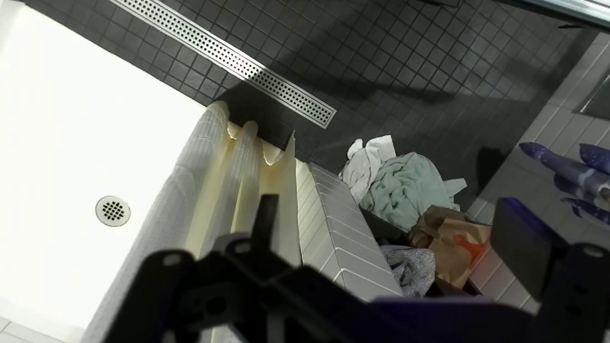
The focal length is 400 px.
### How far would I have to move to get from pixel [172, 34] to pixel [164, 49] in a straight line?
A) 0.06 m
B) 0.01 m
C) 0.03 m
D) 0.13 m
A

### Estimate the camera's range to pixel [48, 322].
A) 1.45 m
B) 0.30 m
C) 0.66 m
D) 0.14 m
A

### Depth of pixel [164, 49] from the viewer?
A) 5.05 m
B) 2.19 m
C) 3.33 m
D) 1.45 m
D

### Estimate how far from the lens pixel [154, 144] is.
A) 2.44 m
B) 8.29 m
C) 1.32 m
D) 4.50 m
C

### In this picture, how far from the camera is pixel [69, 241]?
A) 1.37 m
B) 2.15 m
C) 3.37 m
D) 0.87 m
A

### Estimate depth: pixel [35, 213].
A) 0.76 m
B) 2.31 m
C) 1.32 m
D) 4.02 m
C

